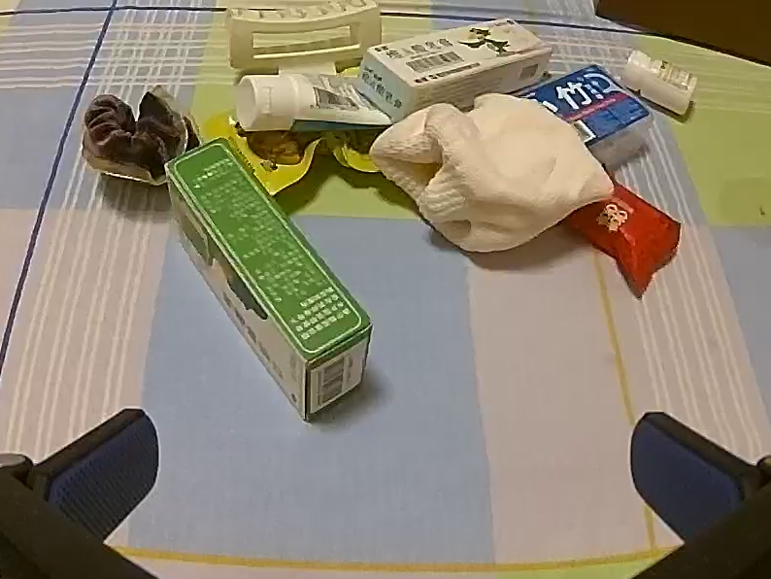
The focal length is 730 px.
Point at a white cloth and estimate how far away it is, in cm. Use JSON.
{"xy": [497, 172], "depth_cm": 32.3}
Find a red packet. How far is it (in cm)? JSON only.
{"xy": [620, 225], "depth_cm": 35.5}
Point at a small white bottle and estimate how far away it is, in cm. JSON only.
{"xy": [664, 85], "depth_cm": 42.8}
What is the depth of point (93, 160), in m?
0.33
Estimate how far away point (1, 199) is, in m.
0.35
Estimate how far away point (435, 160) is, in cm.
34.9
